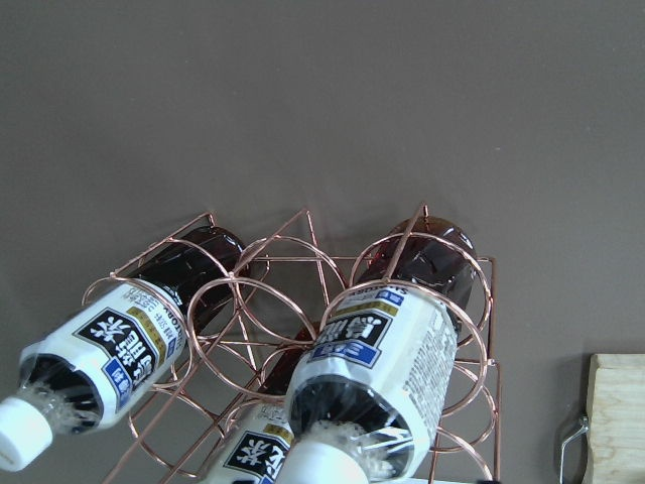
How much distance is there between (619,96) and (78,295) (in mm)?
479

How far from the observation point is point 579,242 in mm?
317

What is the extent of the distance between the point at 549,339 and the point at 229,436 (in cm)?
24.6

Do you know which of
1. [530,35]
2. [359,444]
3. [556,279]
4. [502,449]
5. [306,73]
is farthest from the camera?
[502,449]

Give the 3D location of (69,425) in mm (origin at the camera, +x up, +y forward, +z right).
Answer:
(-92, 231, -127)

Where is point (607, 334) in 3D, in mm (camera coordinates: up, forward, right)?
(-69, 344, 210)

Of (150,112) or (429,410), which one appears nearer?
(429,410)

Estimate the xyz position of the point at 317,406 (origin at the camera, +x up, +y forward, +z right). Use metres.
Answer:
(-0.063, 0.176, -0.002)

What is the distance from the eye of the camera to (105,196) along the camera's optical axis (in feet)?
1.300

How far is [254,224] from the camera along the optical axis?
14.72 inches

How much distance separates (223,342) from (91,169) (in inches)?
7.29

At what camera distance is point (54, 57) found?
34.7 centimetres

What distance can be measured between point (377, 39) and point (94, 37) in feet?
0.667

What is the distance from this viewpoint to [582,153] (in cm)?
29.1

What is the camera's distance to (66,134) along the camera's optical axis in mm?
377

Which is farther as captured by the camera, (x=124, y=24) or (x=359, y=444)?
(x=124, y=24)

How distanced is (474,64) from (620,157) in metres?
0.108

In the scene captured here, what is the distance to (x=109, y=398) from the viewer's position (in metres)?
0.239

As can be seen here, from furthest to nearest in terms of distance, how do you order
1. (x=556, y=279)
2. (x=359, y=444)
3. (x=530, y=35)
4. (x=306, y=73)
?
(x=556, y=279) → (x=306, y=73) → (x=530, y=35) → (x=359, y=444)

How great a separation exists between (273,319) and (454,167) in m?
0.205

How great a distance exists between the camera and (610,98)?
27.3 cm

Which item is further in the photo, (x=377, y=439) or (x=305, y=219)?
(x=305, y=219)

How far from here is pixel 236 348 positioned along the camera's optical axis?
0.441 metres
